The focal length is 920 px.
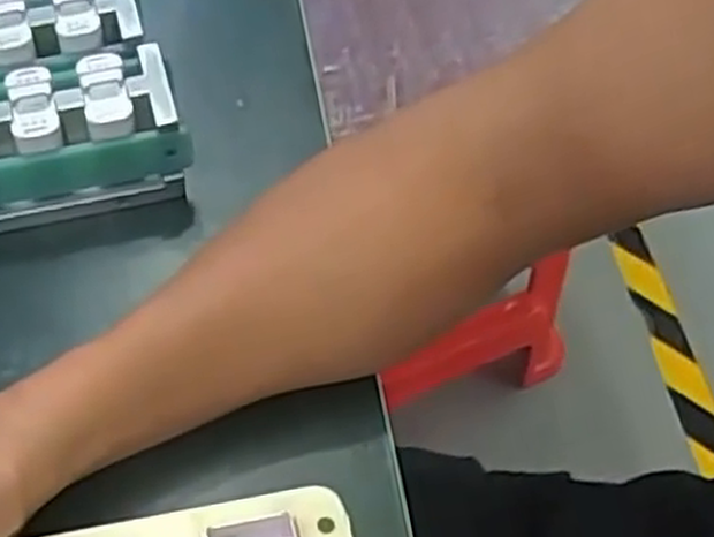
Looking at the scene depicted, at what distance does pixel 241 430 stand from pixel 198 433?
0.057 ft

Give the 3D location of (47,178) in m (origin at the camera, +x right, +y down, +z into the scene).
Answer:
(-0.139, -0.042, 0.404)

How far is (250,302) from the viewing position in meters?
0.34

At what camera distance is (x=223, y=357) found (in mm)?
335

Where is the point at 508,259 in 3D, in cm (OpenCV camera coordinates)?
(5.5, -0.2, 36.7)

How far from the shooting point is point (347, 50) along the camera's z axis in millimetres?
800

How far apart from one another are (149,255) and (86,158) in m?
0.05

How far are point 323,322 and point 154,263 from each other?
107mm

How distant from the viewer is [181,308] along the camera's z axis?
330mm

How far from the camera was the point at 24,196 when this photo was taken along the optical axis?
0.41 meters

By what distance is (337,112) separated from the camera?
0.74m

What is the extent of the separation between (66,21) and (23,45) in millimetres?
24

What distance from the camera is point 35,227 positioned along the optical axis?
419mm

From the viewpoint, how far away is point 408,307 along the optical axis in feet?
1.19

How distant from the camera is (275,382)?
35.2cm

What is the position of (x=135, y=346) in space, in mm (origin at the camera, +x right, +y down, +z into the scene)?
(-79, 27, 319)

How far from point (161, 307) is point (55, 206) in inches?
4.68

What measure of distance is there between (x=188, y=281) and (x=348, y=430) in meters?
0.09
